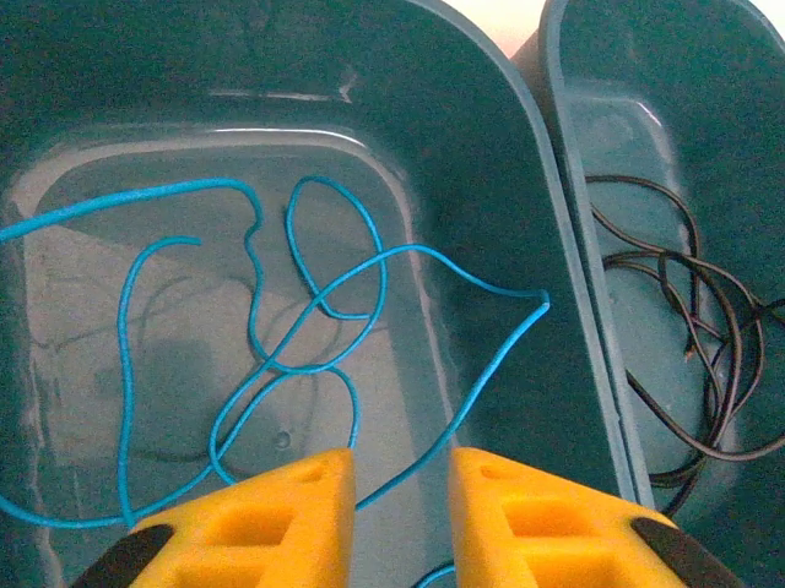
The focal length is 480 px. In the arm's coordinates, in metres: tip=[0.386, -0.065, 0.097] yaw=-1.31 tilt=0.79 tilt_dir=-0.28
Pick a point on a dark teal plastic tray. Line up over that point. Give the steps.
Dark teal plastic tray: pixel (658, 91)
Spot straight below the gripper: (297, 440)
Gap right in the picture ≈ 0.180 m
Gap up in the picture ≈ 0.169 m
Picture right, in the arm's axes = (cos(yaw), sin(yaw)) = (cos(-1.31), sin(-1.31)) = (0.258, -0.966)
Picture up, in the arm's axes = (-sin(yaw), cos(yaw)) = (0.966, 0.258)
Move = gap right × picture right + gap up × picture up = 0.180 × (0.258, -0.966) + 0.169 × (0.966, 0.258) = (0.210, -0.130) m
Goal = tip + move = (0.386, -0.065) + (0.210, -0.130) = (0.596, -0.195) m
Distance to move = √(0.210² + (-0.130)²) = 0.247 m
Lined up to begin with (within 0.02 m)? 0.247 ≥ 0.02, so no
